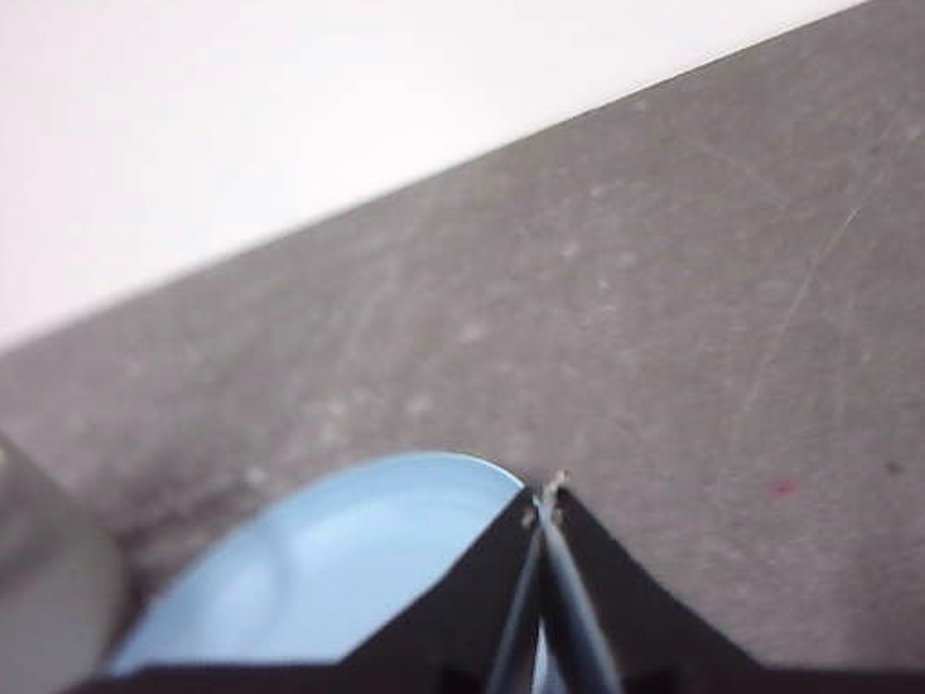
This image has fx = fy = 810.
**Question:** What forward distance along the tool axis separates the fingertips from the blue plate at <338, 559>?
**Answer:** Something like 186 mm.

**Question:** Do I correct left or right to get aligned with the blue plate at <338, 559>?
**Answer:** Looks like left.

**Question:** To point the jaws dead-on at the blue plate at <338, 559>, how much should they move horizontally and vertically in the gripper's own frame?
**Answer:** Move the gripper 90 mm to the left and 143 mm down.

